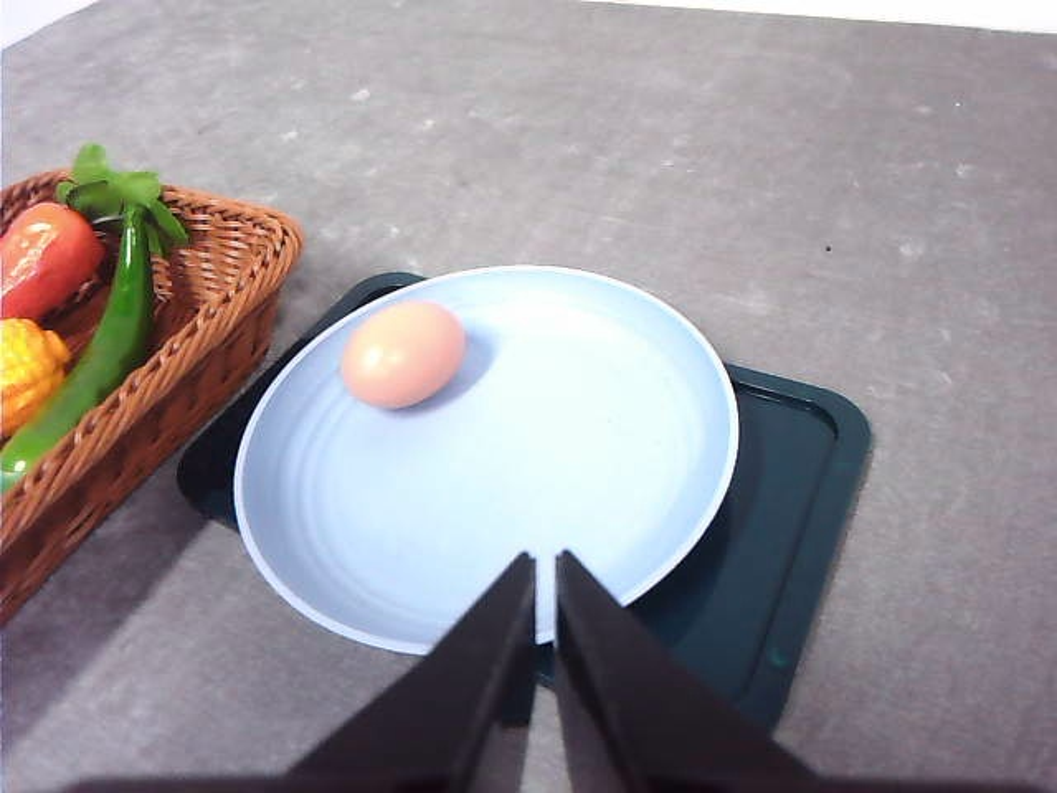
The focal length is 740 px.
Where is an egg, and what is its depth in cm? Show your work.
Position in the image: (402, 356)
Endpoints: (359, 398), (447, 311)
Size in pixels = √((447 − 359)² + (398 − 311)²) = 124 px
True size ≈ 5.5 cm
Distance from the camera = focal length × true size ÷ size in pixels = 740 × 5.5 ÷ 124 = 32.8 cm
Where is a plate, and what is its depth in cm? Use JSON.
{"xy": [582, 430], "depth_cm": 31.8}
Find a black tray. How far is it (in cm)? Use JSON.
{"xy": [732, 610], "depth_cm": 26.2}
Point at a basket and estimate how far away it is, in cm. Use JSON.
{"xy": [225, 331], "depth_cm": 31.2}
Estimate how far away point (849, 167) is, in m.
0.439
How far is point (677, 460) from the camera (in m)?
0.297
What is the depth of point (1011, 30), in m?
0.528
